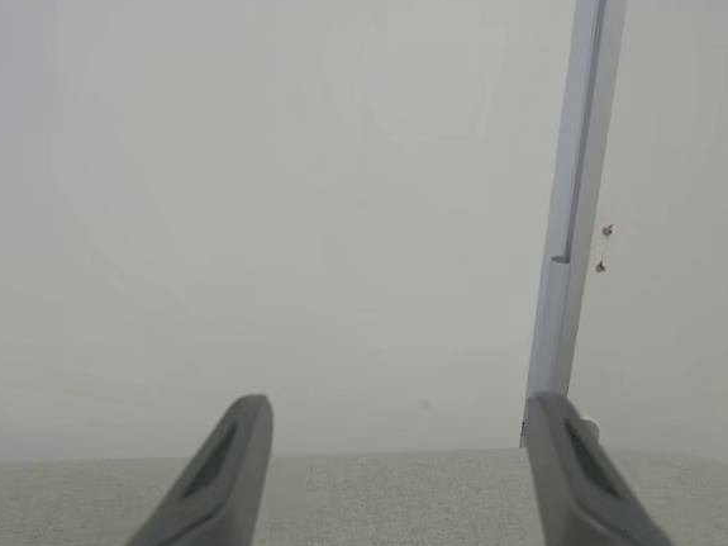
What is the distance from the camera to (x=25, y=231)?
52.3 centimetres

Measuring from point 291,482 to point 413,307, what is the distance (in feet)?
0.71

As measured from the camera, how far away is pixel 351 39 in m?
0.50

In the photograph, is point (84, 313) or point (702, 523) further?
point (84, 313)

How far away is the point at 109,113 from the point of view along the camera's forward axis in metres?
0.50

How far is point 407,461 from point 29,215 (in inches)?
14.14

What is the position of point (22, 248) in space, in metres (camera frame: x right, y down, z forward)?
(-0.280, -0.019, 0.527)

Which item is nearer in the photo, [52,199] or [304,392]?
[52,199]

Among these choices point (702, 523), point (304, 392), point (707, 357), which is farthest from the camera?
point (707, 357)

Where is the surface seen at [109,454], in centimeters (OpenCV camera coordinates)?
(-23.5, 16.9, 58.5)

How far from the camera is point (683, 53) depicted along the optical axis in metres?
0.57

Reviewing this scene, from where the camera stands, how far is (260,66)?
1.654 ft

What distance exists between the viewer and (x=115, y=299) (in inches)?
21.48

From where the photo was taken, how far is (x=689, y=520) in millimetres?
378

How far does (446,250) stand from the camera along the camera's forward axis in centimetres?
55.9

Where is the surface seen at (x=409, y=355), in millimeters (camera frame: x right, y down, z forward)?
(44, 78, 586)

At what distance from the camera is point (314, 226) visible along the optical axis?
54.3 cm

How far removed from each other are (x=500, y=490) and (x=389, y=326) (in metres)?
0.21

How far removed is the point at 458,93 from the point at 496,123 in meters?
0.04

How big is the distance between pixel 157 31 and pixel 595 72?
372 mm

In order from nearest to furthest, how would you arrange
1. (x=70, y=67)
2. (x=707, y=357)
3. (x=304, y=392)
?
(x=70, y=67)
(x=304, y=392)
(x=707, y=357)

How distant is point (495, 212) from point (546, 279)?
0.357ft
